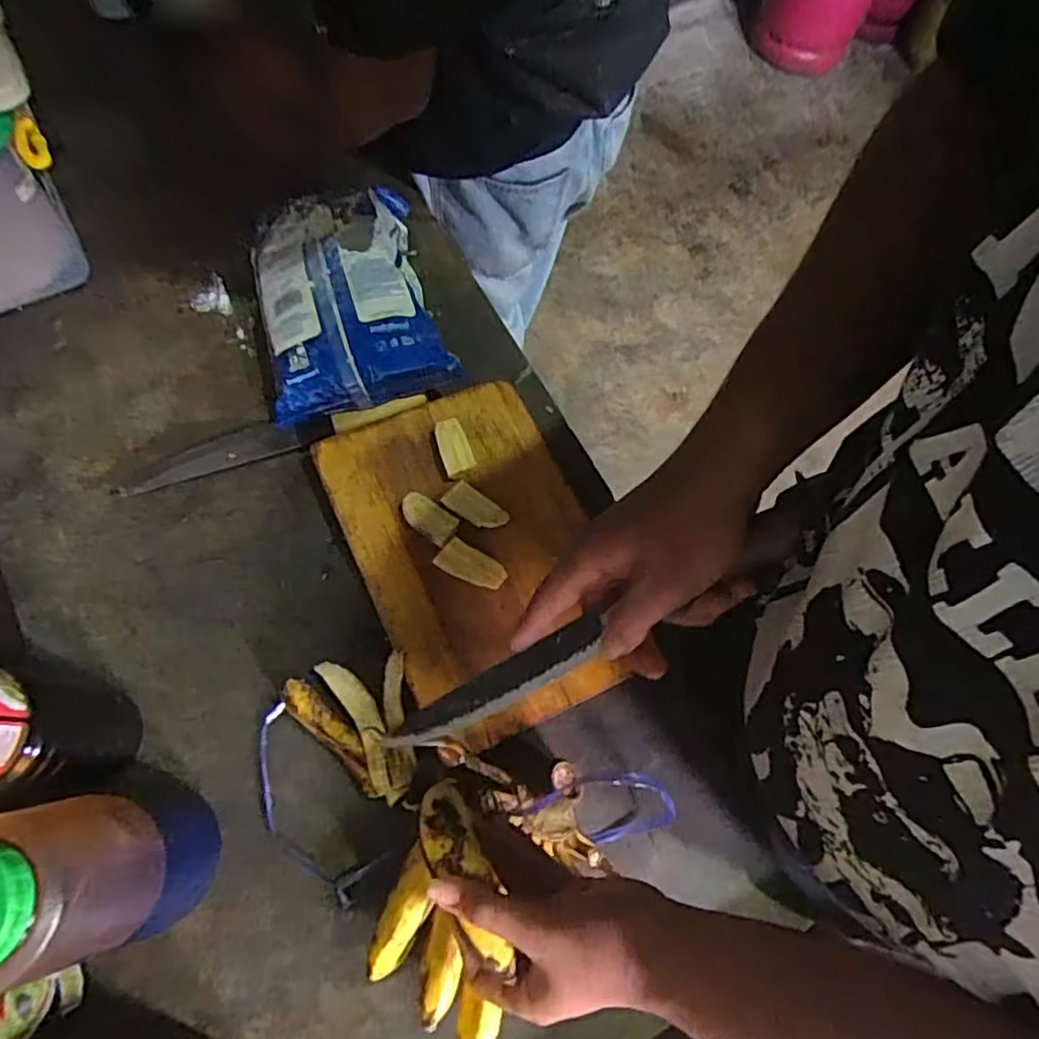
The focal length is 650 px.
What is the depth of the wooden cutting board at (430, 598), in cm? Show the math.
Endpoints: (416, 407), (551, 718)
True span ~ 28.6 cm
Apparent span = sqrt((551 - 416)**2 + (718 - 407)**2) = 339 px
Depth = focal length * true span / apparent span = 650 * 28.6 / 339 = 54.8 cm
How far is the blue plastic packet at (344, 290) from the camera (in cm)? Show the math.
Endpoints: (321, 196), (371, 408)
True span ~ 20.8 cm
Apparent span = sqrt((371 - 321)**2 + (408 - 196)**2) = 218 px
Depth = focal length * true span / apparent span = 650 * 20.8 / 218 = 62.0 cm
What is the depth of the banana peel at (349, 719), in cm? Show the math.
Endpoints: (391, 652), (391, 807)
True span ~ 12.0 cm
Apparent span = 807 - 652 = 155 px
Depth = focal length * true span / apparent span = 650 * 12.0 / 155 = 50.3 cm
